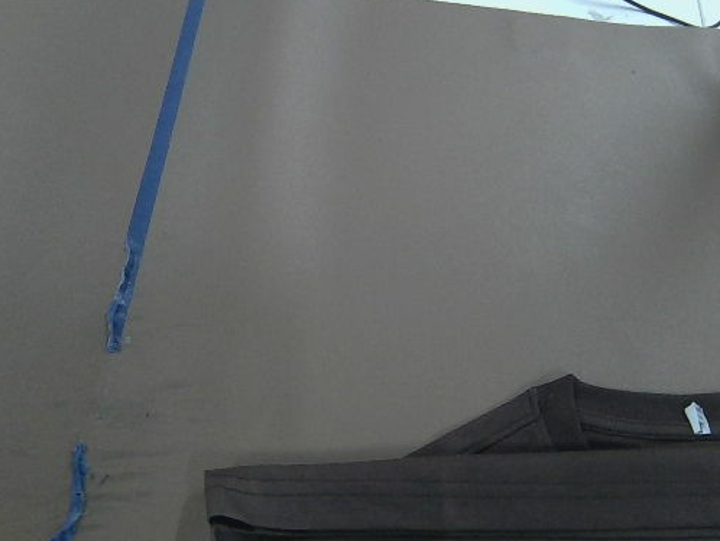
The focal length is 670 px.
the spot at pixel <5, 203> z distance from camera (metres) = 0.355
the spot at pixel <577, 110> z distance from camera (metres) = 0.411
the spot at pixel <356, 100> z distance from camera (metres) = 0.402
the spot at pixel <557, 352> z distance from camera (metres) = 0.340
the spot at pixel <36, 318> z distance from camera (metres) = 0.329
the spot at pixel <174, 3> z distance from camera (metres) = 0.426
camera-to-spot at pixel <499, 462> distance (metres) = 0.311
